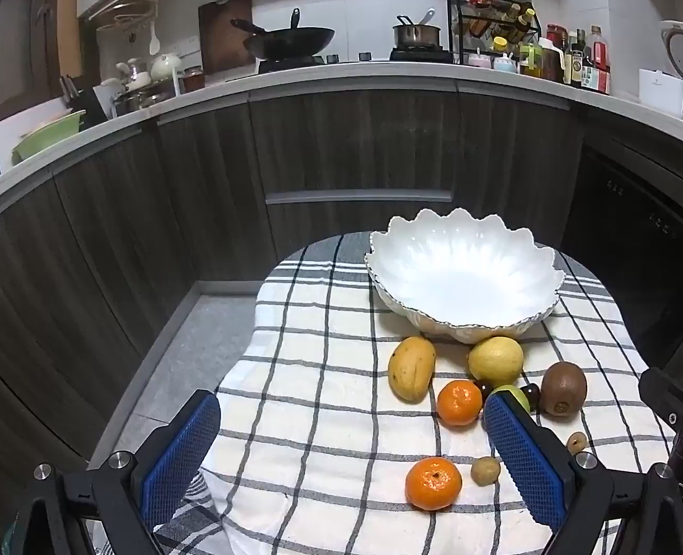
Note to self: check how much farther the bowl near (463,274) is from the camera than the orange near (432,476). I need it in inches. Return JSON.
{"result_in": 10.6}
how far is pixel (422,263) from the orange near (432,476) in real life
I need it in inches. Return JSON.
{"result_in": 13.7}
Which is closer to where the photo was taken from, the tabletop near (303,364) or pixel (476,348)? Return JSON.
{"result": "pixel (476,348)"}
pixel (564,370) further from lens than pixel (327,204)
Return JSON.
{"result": false}
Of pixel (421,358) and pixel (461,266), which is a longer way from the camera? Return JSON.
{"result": "pixel (461,266)"}
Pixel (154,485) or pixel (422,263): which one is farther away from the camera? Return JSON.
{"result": "pixel (422,263)"}
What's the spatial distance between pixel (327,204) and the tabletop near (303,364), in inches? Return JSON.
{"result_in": 27.6}
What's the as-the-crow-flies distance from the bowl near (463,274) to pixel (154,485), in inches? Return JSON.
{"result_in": 19.2}
